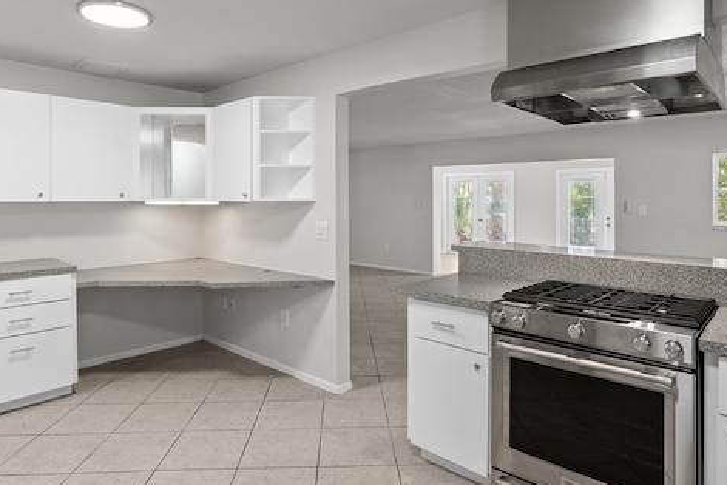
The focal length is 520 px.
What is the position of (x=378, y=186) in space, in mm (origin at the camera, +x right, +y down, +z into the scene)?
(296, -1069, 9967)

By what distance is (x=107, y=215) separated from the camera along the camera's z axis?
4.23 m

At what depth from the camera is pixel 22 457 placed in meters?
2.67

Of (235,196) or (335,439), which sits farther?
(235,196)

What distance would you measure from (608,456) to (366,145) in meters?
8.25

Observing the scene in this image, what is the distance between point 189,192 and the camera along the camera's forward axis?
4034 millimetres

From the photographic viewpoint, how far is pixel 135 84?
4344 millimetres

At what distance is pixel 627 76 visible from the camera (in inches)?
76.2

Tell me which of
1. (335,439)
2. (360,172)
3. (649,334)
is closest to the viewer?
(649,334)

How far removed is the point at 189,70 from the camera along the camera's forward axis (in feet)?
13.0

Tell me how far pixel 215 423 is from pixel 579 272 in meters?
2.23

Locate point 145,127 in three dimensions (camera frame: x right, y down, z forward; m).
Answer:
(-1.68, -0.89, 4.06)

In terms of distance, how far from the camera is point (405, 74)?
3.10m

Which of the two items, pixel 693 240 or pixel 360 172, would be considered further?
pixel 360 172

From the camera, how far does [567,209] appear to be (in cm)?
833

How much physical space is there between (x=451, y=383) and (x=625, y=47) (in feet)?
5.17

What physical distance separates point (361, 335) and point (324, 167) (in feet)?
7.00

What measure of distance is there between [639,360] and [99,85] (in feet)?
13.6

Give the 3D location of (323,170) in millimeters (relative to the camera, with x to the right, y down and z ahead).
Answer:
(-278, -496, 3633)

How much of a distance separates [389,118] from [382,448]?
445 centimetres

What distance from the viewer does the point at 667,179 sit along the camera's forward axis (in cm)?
660

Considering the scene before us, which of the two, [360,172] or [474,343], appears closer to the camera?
[474,343]

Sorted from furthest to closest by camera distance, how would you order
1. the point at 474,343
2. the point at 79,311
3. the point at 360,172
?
the point at 360,172 > the point at 79,311 > the point at 474,343
